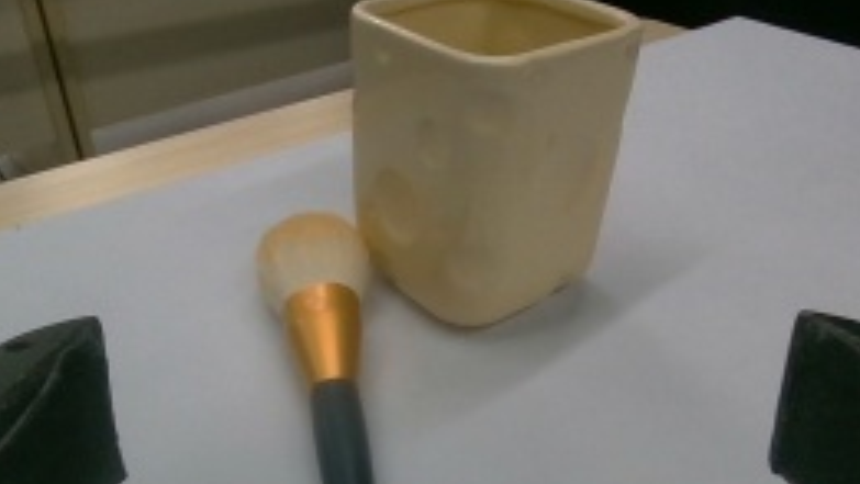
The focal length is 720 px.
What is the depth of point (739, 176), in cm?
38.2
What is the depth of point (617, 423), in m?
0.241
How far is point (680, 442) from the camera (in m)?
0.234
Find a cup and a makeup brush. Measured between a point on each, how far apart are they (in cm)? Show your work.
Cup: pixel (525, 57), depth ≈ 21.1 cm
Makeup brush: pixel (311, 255), depth ≈ 27.2 cm
Gap in the image plane ≈ 8.8 cm
Depth gap = 27.2 - 21.1 = 6.1 cm
Total distance = √(gap in the image plane² + depth gap²) = √(8.8² + 6.1²) = 10.7 cm
